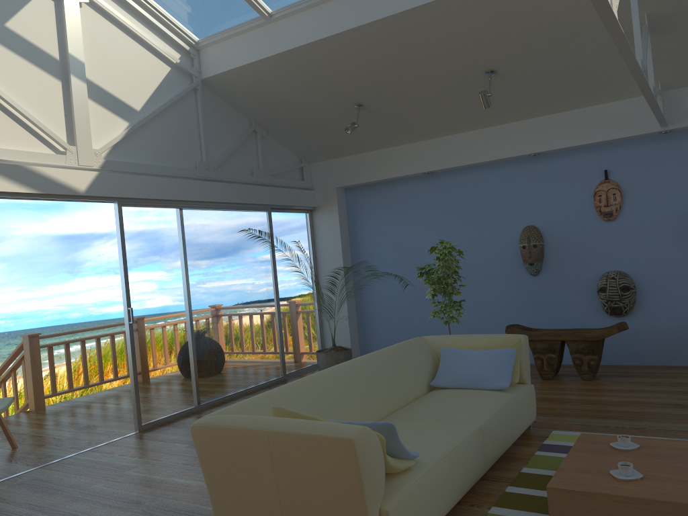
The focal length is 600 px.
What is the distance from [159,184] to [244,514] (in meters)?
3.56

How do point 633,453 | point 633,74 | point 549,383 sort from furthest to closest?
point 549,383 → point 633,74 → point 633,453

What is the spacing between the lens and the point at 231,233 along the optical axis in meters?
6.25

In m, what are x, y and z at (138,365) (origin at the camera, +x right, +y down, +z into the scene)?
(-1.77, 0.93, 5.12)

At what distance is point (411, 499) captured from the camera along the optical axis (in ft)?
8.04

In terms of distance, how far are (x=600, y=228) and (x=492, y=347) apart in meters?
2.57

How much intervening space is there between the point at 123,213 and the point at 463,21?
3.27 meters

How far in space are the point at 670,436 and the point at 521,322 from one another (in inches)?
107

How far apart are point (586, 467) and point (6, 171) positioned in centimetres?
414

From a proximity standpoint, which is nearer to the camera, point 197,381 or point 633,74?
point 633,74

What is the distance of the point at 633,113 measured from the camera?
18.3ft

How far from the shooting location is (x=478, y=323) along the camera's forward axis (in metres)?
6.67

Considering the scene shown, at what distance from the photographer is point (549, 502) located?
8.61 feet

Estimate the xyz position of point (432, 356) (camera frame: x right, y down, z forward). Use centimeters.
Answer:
(65, 72, 435)

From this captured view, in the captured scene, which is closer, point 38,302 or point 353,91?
point 353,91

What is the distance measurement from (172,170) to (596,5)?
4.13 m

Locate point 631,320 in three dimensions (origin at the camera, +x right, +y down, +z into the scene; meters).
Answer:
(2.82, 0.61, 5.85)

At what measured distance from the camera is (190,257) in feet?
18.8

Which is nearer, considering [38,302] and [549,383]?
[549,383]

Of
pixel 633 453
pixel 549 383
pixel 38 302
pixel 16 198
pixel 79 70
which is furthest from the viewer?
pixel 38 302

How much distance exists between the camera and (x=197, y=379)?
5.68 m

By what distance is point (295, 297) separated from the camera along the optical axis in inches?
282

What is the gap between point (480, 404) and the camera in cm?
356
